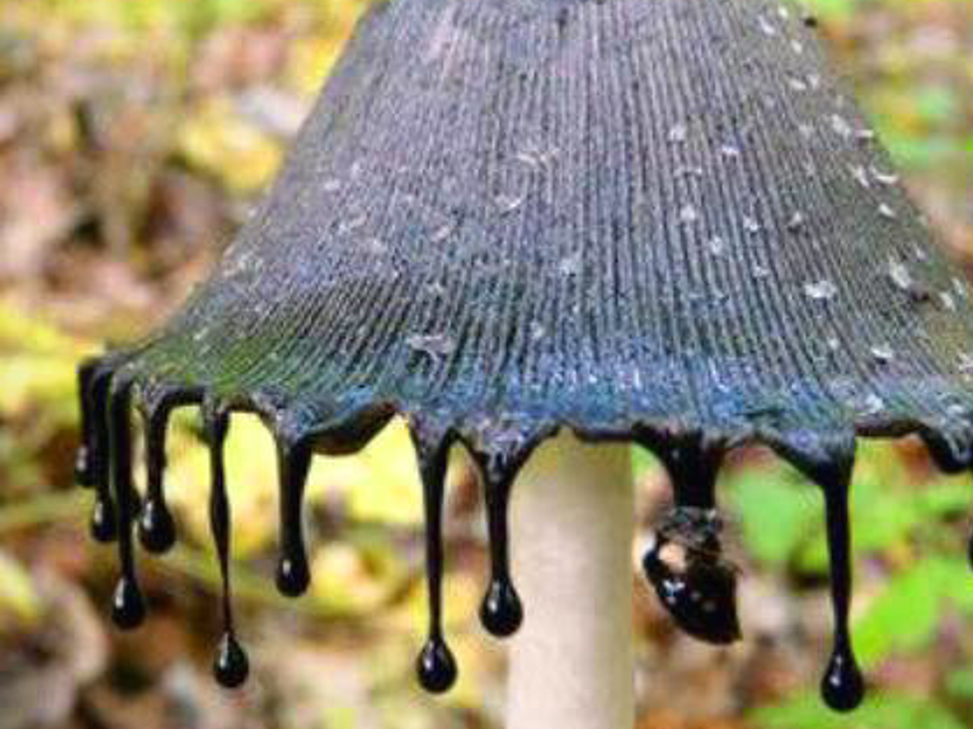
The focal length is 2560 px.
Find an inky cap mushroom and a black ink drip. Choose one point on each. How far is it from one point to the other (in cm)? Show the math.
Inky cap mushroom: pixel (590, 251), depth ≈ 12.1 cm
Black ink drip: pixel (221, 546), depth ≈ 12.1 cm
Gap across the image ≈ 2.2 cm
Depth gap = 12.1 - 12.1 = 0.0 cm
Straight-line distance = sqrt(gap across the image^2 + depth gap^2) = sqrt(2.2^2 + 0.0^2) = 2.2 cm
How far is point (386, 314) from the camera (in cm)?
12.0
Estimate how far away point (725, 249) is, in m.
0.122
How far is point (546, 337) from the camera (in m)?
0.118
